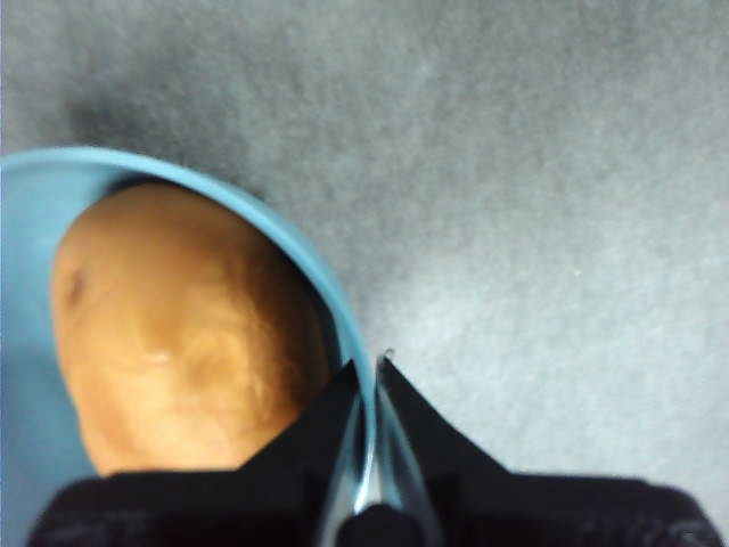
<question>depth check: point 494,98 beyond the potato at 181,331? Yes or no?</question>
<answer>Yes.</answer>
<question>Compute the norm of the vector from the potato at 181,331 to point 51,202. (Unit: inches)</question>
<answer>2.1 inches.</answer>
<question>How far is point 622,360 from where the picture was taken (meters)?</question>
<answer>0.167 meters.</answer>
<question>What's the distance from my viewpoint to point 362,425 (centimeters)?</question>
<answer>11.2 centimeters.</answer>
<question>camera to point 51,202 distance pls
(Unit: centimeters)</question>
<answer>13.2 centimeters.</answer>
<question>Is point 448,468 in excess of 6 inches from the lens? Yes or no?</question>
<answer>No.</answer>
